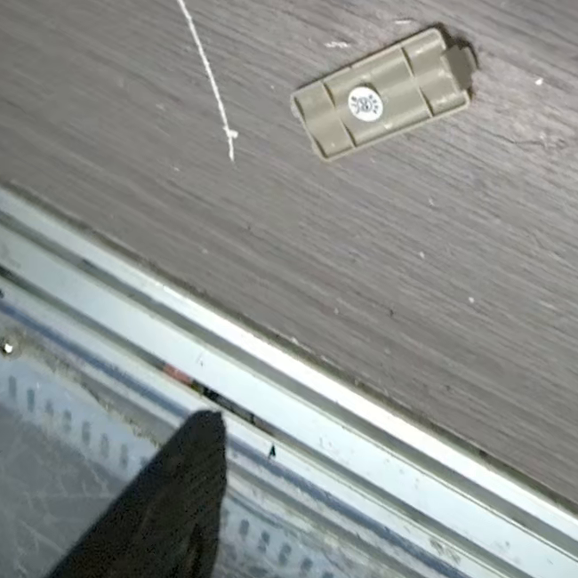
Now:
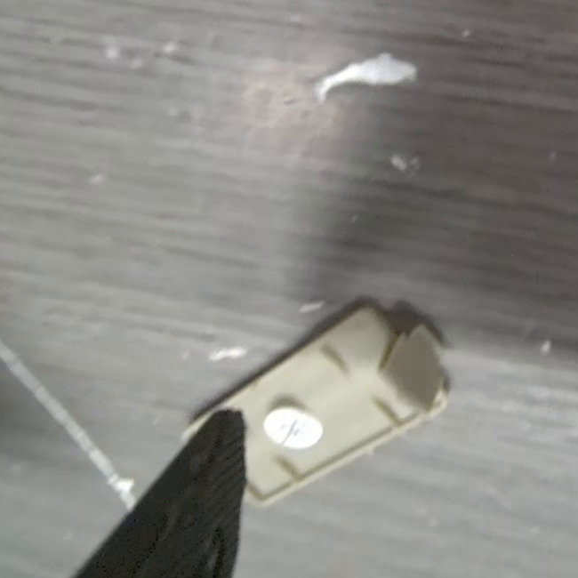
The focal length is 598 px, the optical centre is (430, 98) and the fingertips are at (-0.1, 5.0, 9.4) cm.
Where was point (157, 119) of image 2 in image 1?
out of view
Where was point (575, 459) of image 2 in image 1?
[536, 171]
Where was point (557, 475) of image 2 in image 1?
[521, 179]
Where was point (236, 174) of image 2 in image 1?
out of view
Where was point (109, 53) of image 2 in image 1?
out of view
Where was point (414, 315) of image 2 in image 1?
[465, 42]
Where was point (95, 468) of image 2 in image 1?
[218, 116]
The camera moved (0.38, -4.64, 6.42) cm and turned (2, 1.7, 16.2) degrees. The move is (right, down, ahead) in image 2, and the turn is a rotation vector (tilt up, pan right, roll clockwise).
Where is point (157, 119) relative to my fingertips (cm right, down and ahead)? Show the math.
Same point in image 1: out of view, so can't triangulate
Depth: about 9.9 cm
Right of the camera = (x - centre x) * depth / focal length = (157 - 430) * 9.9 / 598 = -4.5 cm
Down from the camera = (y - centre y) * depth / focal length = (119 - 98) * 9.9 / 598 = 0.3 cm
Offset = (right, down, depth) - fingertips = (-4.5, 0.3, 9.9) - (-0.1, 5.0, 9.4) = (-4.4, -4.7, 0.5) cm
Between the fingers? no
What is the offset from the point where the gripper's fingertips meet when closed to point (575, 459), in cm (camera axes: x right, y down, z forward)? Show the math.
Same point in image 1: (536, 171)
Lens distortion: small
With the camera's turn undone = (536, 171) rotated by (-2, -1.7, -16.2) degrees = (537, 162)
Shift in y = 162 - 459 = -297 px
Pixels from centre = 162 - 98 = 64 px
Depth = (focal length * move down - pixels from centre * move ahead) / shift = (598 * (-4.64) - 64 * 6.42) / (-297) = (-2774.72 - 410.88) / (-297) = -3185.6 / (-297) = 10.7 cm
Right of the camera: about 2.6 cm
Down from the camera: about 6.0 cm
Offset = (right, down, depth) - fingertips = (2.6, 6.0, 10.7) - (-0.1, 5.0, 9.4) = (2.7, 1.0, 1.3) cm
Between the fingers? maybe
